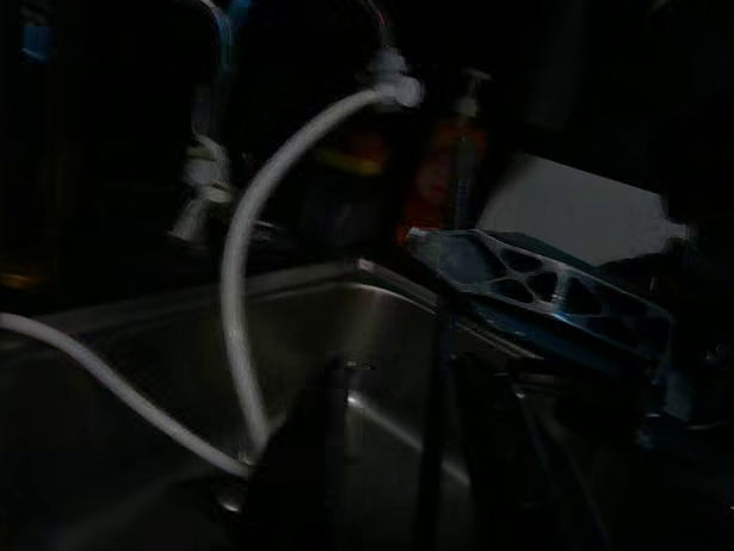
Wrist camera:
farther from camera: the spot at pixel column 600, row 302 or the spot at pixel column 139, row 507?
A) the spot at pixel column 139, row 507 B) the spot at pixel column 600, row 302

A

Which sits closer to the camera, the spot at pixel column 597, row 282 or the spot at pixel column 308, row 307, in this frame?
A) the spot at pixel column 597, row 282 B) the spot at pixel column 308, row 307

A

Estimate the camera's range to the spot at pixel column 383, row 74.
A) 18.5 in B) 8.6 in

A

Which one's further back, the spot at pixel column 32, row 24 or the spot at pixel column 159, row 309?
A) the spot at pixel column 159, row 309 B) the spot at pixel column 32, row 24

A

